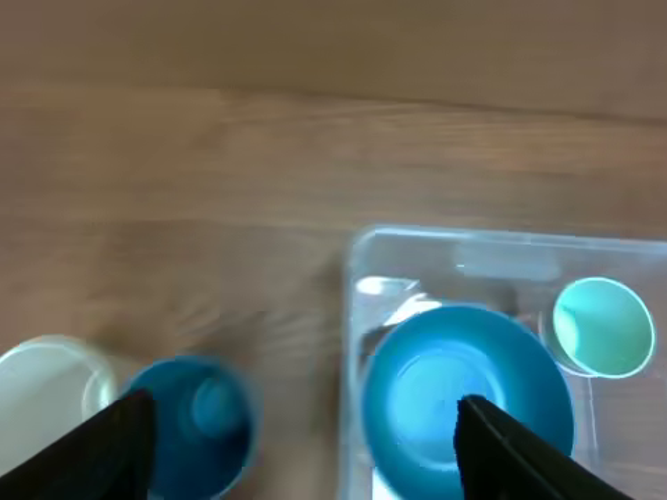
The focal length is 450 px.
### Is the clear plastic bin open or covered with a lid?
The clear plastic bin is open.

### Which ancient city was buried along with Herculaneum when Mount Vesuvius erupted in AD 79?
Pompeii

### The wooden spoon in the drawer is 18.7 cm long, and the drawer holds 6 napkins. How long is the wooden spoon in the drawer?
18.7 cm

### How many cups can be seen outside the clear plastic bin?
There are two cups outside the bin.

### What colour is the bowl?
The bowl is blue.

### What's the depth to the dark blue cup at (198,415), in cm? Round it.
42 cm.

